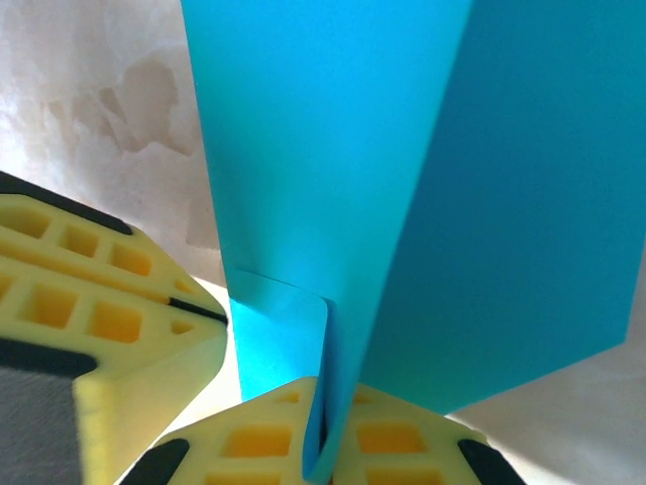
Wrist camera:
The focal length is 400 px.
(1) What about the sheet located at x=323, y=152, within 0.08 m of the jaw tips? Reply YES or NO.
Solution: YES
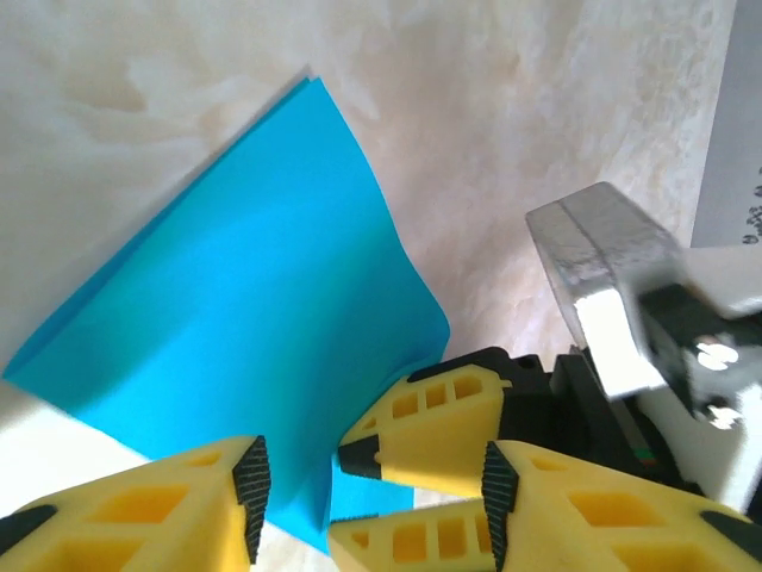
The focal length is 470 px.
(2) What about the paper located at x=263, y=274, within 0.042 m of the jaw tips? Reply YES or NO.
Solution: NO
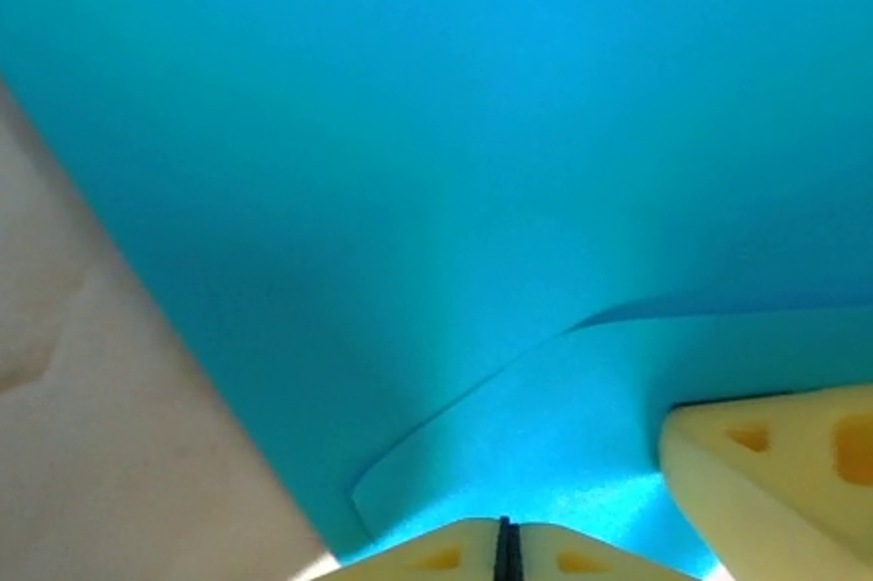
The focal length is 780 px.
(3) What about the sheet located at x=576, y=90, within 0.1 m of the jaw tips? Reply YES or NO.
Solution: YES
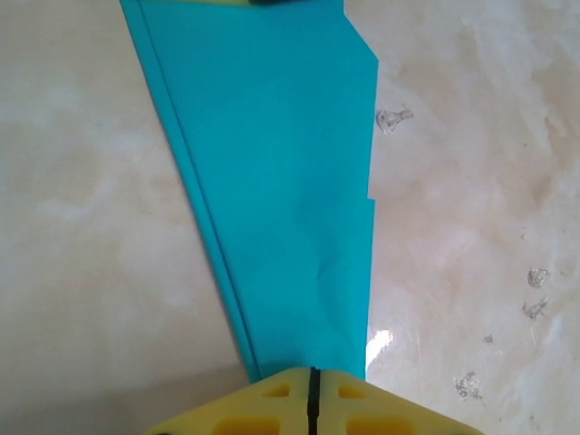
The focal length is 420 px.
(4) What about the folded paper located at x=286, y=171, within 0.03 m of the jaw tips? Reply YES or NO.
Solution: NO
